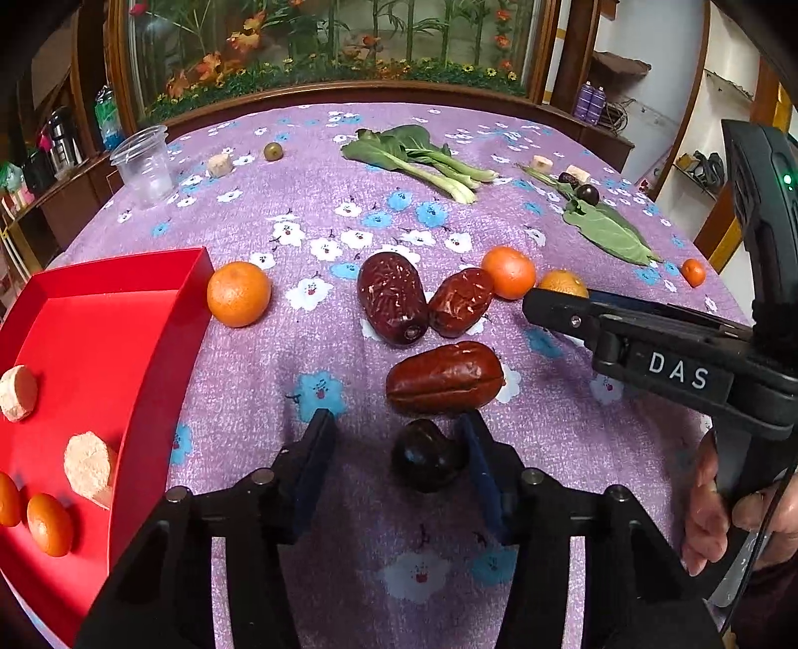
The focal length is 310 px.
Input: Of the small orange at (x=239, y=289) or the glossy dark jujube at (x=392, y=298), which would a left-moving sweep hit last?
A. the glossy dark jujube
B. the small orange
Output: B.
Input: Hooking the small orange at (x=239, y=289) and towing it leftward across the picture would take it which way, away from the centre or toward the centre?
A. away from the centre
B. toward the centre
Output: A.
